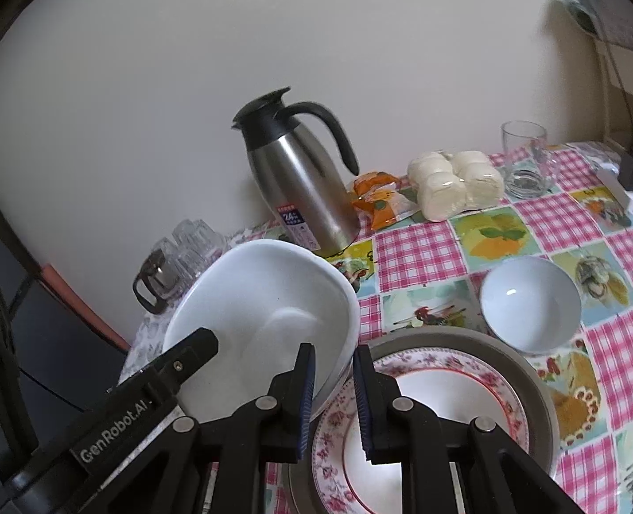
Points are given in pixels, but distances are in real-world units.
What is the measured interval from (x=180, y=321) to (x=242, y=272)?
51mm

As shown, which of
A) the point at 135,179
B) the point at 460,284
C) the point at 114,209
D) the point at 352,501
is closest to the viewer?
the point at 352,501

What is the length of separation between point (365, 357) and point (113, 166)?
0.836 metres

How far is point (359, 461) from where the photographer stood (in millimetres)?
186

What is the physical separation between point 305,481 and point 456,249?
0.337m

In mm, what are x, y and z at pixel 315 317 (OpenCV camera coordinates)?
(-1, 39, 175)

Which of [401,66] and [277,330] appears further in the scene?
[401,66]

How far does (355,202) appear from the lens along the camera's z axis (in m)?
0.486

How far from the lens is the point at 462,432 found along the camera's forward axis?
0.061 m

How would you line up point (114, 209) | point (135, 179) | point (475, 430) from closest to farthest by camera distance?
point (475, 430) < point (135, 179) < point (114, 209)

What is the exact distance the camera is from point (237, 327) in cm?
17.6

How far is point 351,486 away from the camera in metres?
0.170

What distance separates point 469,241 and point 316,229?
23.2cm

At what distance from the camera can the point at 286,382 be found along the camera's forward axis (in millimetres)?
91

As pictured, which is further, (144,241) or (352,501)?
(144,241)

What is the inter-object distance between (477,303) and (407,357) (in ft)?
0.424

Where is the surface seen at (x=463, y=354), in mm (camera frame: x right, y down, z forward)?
(123, 80, 194)

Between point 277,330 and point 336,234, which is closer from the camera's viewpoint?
point 277,330

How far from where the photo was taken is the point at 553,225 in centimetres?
28.7

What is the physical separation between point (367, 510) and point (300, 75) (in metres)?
0.638

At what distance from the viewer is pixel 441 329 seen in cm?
21.7

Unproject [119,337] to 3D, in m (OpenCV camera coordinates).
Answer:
(-1.199, 0.451, 1.273)

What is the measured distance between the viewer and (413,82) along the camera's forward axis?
422 millimetres
